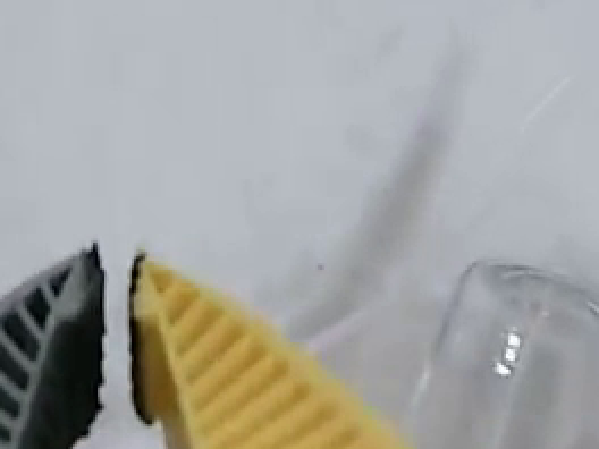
Looking at this photo, what's the depth of the surface at column 239, row 123?
Answer: The surface at column 239, row 123 lies at roughly 22.8cm from the camera.
Looking at this photo, what's the depth of the surface at column 119, row 39?
Answer: The surface at column 119, row 39 lies at roughly 22.7cm from the camera.
Looking at this photo, what's the depth of the surface at column 389, row 286?
Answer: The surface at column 389, row 286 lies at roughly 22.4cm from the camera.
